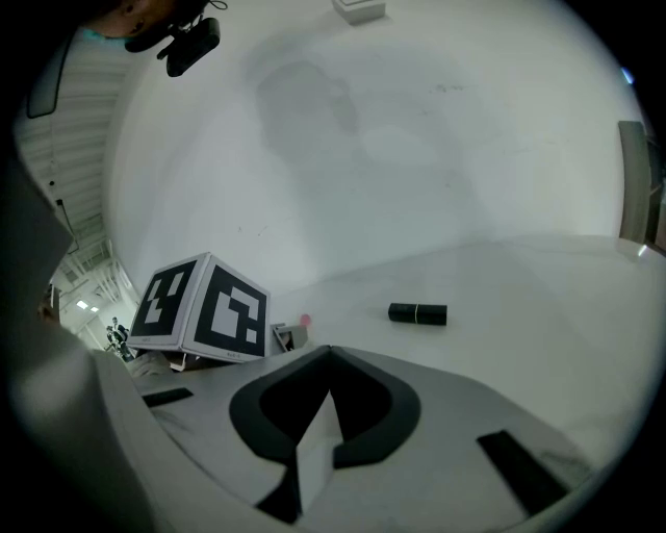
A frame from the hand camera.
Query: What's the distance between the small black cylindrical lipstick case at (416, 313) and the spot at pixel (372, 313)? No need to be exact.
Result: The distance is about 7 centimetres.
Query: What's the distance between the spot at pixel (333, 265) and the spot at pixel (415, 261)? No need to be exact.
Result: The distance is about 18 centimetres.
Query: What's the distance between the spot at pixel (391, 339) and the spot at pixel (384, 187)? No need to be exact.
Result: The distance is about 26 centimetres.
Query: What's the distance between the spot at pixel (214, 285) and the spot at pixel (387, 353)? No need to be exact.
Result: The distance is about 18 centimetres.
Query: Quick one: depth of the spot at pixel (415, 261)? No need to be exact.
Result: About 29 centimetres.
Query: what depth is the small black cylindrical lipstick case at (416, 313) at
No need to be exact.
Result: 17 centimetres from the camera.
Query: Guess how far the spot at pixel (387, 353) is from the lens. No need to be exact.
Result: It's roughly 16 centimetres from the lens.
